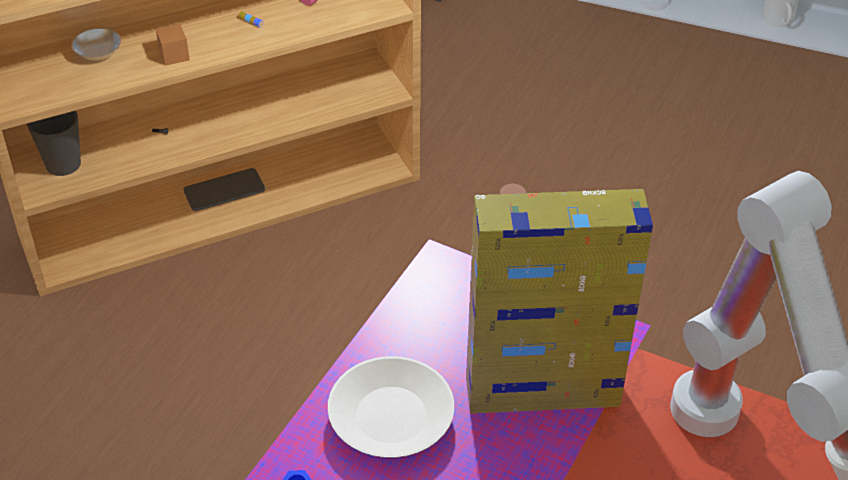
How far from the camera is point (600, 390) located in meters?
1.568

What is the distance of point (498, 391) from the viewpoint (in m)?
1.558

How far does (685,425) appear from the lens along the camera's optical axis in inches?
61.46

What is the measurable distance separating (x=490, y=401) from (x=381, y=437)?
136 mm

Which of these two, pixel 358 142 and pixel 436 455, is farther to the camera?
pixel 358 142

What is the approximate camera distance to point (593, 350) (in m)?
1.515

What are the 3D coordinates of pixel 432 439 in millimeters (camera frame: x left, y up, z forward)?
(-10, -231, 1533)

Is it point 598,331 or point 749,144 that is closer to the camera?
point 598,331

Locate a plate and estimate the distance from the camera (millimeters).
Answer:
[391, 406], 1587 millimeters

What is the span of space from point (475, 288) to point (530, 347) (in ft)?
0.382

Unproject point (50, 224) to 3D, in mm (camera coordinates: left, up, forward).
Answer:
(749, 31, 2660)

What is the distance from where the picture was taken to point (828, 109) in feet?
9.708

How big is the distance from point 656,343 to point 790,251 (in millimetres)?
1209

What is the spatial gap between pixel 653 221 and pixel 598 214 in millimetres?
1345

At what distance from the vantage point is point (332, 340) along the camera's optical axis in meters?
2.471

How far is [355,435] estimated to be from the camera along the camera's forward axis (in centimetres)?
154.7

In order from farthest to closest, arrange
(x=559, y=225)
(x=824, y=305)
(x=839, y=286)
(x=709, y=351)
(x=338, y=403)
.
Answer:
1. (x=839, y=286)
2. (x=338, y=403)
3. (x=709, y=351)
4. (x=559, y=225)
5. (x=824, y=305)

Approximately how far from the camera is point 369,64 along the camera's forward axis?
106.39 inches
